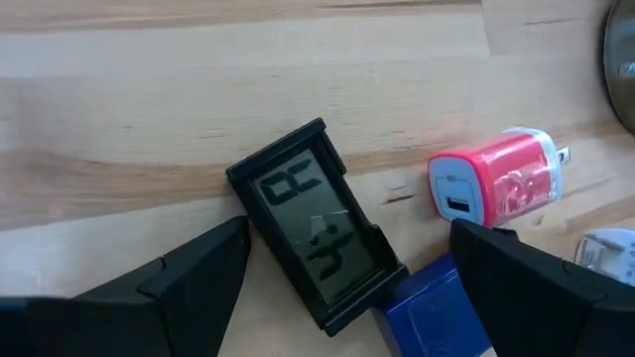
To be centred horizontally in the shot, must the blue block seen at (436, 307) move to the right or to the left?
Answer:
Left
Which horizontal direction in the frame leads the blue block seen at (436, 307) to the small display seen at (317, 238)?
Answer:
Left
Quick one: down or up in the image to get the gripper clear of the blue block seen at (436, 307)?
Answer:
Up
Which way in the image, up or down, should the robot move the small display seen at (317, 238) to put it at the blue block seen at (436, 307)?
Answer:
Down
